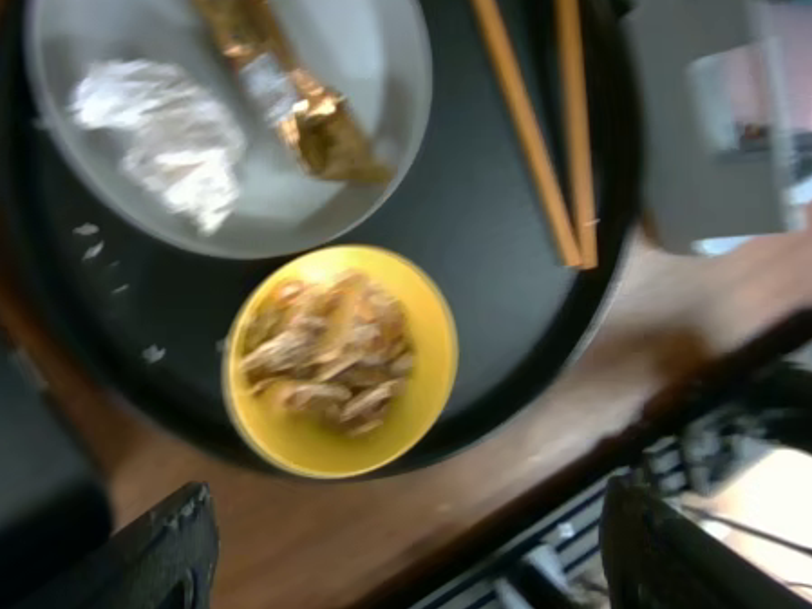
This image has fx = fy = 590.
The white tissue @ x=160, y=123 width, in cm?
That'd be about 5.3cm.
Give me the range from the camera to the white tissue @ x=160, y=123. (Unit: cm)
Maybe 26.1cm.
